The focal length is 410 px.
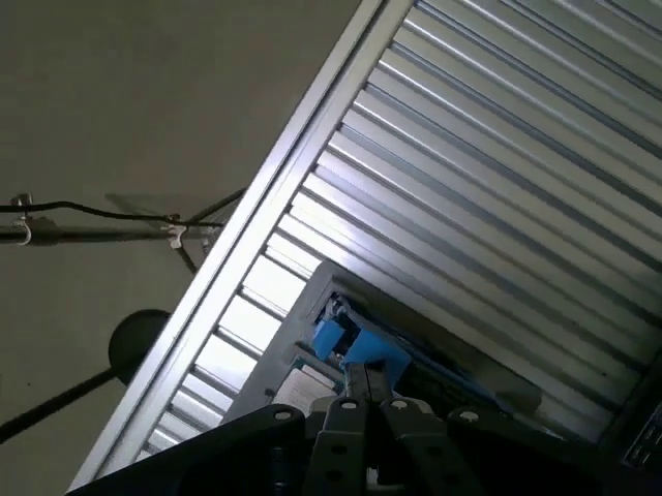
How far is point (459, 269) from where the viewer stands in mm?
341

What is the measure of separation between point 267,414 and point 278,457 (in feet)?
0.034

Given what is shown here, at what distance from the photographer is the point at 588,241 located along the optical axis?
0.339 meters

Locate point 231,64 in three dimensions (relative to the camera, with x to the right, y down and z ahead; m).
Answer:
(-0.278, -0.531, 1.141)

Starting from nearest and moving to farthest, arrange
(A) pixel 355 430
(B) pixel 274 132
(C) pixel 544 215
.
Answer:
(A) pixel 355 430, (C) pixel 544 215, (B) pixel 274 132

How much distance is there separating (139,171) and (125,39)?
0.378m

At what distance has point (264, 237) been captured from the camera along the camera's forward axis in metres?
0.344

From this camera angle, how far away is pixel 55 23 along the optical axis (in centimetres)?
115.5

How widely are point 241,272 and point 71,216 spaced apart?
42.23 inches

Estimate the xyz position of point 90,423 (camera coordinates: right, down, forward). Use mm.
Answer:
(-693, 490, 1170)

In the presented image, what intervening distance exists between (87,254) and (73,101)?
0.437m

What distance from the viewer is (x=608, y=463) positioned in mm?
81

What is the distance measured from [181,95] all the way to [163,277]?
20.26 inches

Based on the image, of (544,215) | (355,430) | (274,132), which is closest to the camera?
(355,430)

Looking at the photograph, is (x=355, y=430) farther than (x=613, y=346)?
No

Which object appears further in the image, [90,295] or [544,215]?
[90,295]

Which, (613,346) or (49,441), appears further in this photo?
(49,441)

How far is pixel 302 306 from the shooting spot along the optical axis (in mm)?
326

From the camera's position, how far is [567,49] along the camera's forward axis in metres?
0.338

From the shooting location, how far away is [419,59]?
344mm

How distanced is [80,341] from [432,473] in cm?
132.9

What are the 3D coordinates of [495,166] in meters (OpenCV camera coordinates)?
(0.138, -0.073, 0.341)

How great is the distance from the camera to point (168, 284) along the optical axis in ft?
3.779
